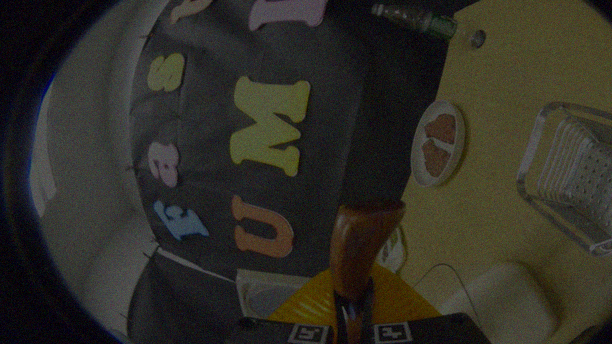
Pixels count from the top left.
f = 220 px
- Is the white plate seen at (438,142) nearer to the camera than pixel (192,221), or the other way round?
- The nearer one is the white plate seen at (438,142).
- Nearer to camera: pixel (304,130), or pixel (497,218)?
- Pixel (497,218), by the look of it.
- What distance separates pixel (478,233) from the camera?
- 220 millimeters or so.
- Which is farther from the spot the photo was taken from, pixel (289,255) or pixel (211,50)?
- Pixel (289,255) is the more distant one.
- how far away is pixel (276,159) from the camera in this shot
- 757 millimeters, roughly.
